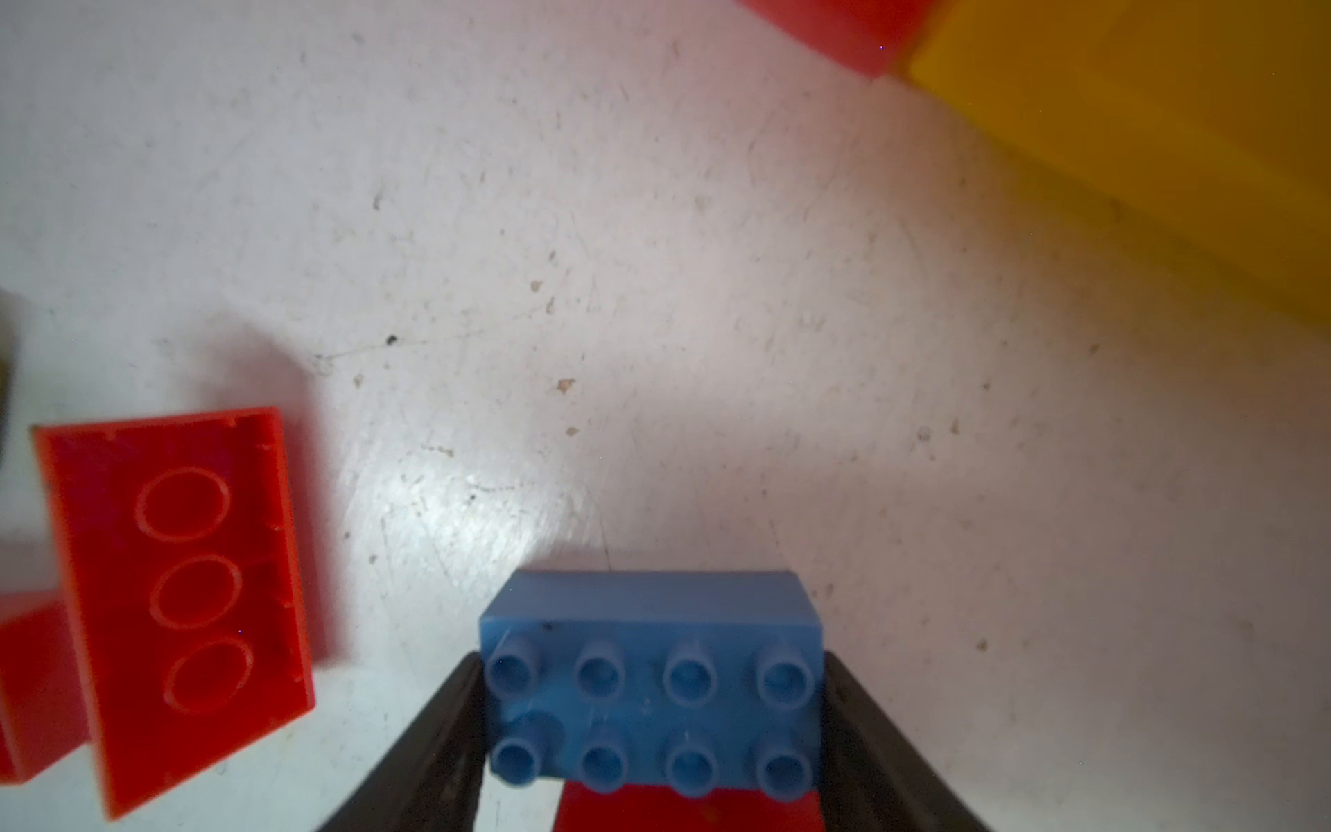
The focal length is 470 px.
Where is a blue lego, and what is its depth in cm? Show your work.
Position in the image: (654, 677)
Edge pixels: (485, 684), (820, 686)
Apparent size = sqrt((820 - 485)^2 + (686 - 684)^2) = 335 px
True size: about 5.8 cm
Depth = focal length * true size / apparent size = 470 * 5.8 / 335 = 8.1 cm
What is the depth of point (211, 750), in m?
0.091
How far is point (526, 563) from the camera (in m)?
0.106
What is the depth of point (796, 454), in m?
0.099
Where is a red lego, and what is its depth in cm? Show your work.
Position in the image: (168, 498)
Edge pixels: (154, 418), (220, 759)
Apparent size = sqrt((220 - 154)^2 + (759 - 418)^2) = 347 px
True size: about 6.4 cm
Depth = focal length * true size / apparent size = 470 * 6.4 / 347 = 8.7 cm
